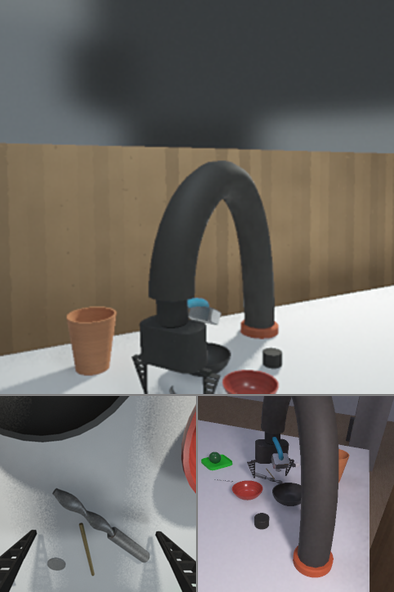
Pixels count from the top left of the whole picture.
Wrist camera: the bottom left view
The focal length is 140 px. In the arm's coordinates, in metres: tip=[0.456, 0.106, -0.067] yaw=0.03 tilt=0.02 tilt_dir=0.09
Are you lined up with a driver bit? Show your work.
Driver bit: at (86, 548)
Going straight down, the gripper lands at: (95, 523)
Error right in the image ~ -0.009 m
Error up in the image ~ -0.030 m
Image right, in the arm's axes = (cos(yaw), sin(yaw)) = (cos(0.03), sin(0.03)) = (1.000, 0.030)
Image up, in the arm's axes = (-sin(yaw), cos(yaw)) = (-0.030, 1.000)
Move = error right * image right + error up * image up = -0.009 * (1.000, 0.030) + (-0.030) * (-0.030, 1.000) = (-0.008, -0.030) m
Goal = tip + move = (0.456, 0.106) + (-0.008, -0.030) = (0.448, 0.076) m
Distance to move = sqrt((-0.008)**2 + (-0.030)**2) = 0.031 m
Lined up (within 0.02 m)? 0.031 >= 0.02, so no
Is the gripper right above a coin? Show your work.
Coin: at (56, 564)
Going straight down, the gripper lands at: (95, 523)
Error right in the image ~ -0.044 m
Error up in the image ~ -0.059 m
Image right, in the arm's axes = (cos(yaw), sin(yaw)) = (cos(0.03), sin(0.03)) = (1.000, 0.030)
Image up, in the arm's axes = (-sin(yaw), cos(yaw)) = (-0.030, 1.000)
Move = error right * image right + error up * image up = -0.044 * (1.000, 0.030) + (-0.059) * (-0.030, 1.000) = (-0.042, -0.060) m
Goal = tip + move = (0.456, 0.106) + (-0.042, -0.060) = (0.414, 0.046) m
Distance to move = sqrt((-0.042)**2 + (-0.060)**2) = 0.073 m
Lined up (within 0.02 m)? 0.073 >= 0.02, so no
